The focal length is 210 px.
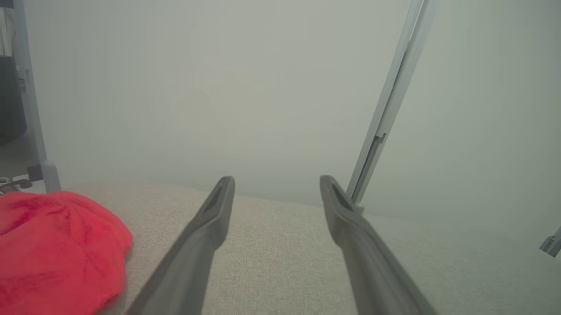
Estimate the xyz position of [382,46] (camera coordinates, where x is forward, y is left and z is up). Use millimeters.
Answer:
(570, -274, 328)

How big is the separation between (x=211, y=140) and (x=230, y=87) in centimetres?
16.2

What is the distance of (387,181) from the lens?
0.73 metres

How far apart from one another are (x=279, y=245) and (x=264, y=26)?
0.53 metres

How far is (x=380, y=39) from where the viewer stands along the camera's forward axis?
56.3 cm

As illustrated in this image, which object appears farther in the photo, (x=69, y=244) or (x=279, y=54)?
(x=279, y=54)

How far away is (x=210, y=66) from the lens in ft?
1.84

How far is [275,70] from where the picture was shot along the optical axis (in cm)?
57.8

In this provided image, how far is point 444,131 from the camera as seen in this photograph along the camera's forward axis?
0.67 metres

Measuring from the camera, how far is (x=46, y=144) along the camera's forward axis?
60.6 cm

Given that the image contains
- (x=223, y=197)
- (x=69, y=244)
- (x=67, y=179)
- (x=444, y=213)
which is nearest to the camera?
(x=223, y=197)

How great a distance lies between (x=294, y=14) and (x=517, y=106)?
0.75 metres

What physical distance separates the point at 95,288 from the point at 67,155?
0.69m

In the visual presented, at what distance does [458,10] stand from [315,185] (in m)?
0.62

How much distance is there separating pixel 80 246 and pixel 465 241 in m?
0.61

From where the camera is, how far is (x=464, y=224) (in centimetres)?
79.9

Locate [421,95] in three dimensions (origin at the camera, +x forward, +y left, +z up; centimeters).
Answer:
(63.1, -42.0, 21.6)

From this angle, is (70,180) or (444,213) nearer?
(70,180)

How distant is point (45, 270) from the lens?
162mm

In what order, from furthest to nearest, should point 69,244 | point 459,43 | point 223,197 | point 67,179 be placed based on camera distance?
point 67,179 → point 459,43 → point 69,244 → point 223,197

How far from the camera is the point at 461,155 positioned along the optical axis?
27.55 inches

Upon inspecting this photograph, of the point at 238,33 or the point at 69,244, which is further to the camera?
the point at 238,33

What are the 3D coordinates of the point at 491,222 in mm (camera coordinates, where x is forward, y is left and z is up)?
(802, -821, -214)
